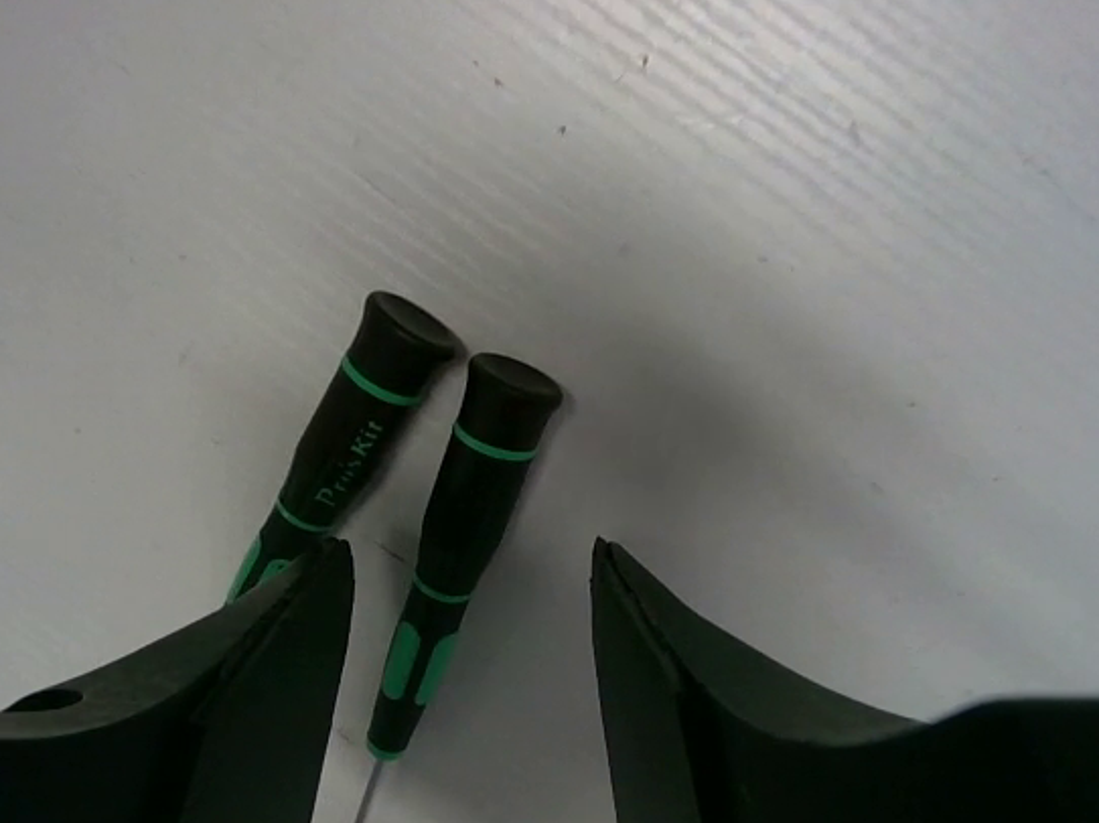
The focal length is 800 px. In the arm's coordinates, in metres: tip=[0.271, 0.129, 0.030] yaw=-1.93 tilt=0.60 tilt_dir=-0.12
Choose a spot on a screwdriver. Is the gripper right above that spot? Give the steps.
Screwdriver: pixel (509, 398)
Spot straight below the gripper: (476, 544)
Offset right in the image ≈ 0.007 m
Offset up in the image ≈ 0.030 m
Image right, in the arm's axes = (cos(yaw), sin(yaw)) = (cos(-1.93), sin(-1.93)) = (-0.352, -0.936)
Image up, in the arm's axes = (-sin(yaw), cos(yaw)) = (0.936, -0.352)
Move = offset right * image right + offset up * image up = 0.007 * (-0.352, -0.936) + 0.030 * (0.936, -0.352) = (0.026, -0.017) m
New position = tip + move = (0.271, 0.129) + (0.026, -0.017) = (0.297, 0.112) m
Distance to move = sqrt(0.026^2 + (-0.017)^2) = 0.031 m
Lined up (within 0.02 m)? 0.031 >= 0.02, so no
